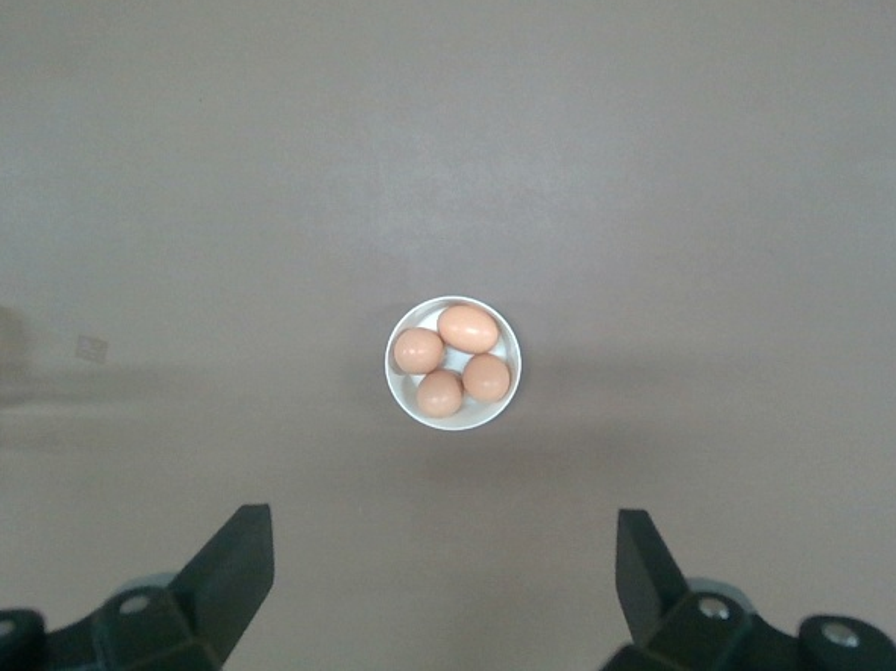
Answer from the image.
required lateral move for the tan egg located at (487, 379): right
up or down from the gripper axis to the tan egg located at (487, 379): down
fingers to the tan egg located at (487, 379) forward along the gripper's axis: 34.8 centimeters
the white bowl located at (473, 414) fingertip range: 36.5 centimeters
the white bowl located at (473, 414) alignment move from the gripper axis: right: 0.1 centimeters and down: 7.6 centimeters
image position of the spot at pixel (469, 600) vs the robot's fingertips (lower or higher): lower
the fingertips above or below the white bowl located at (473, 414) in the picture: below
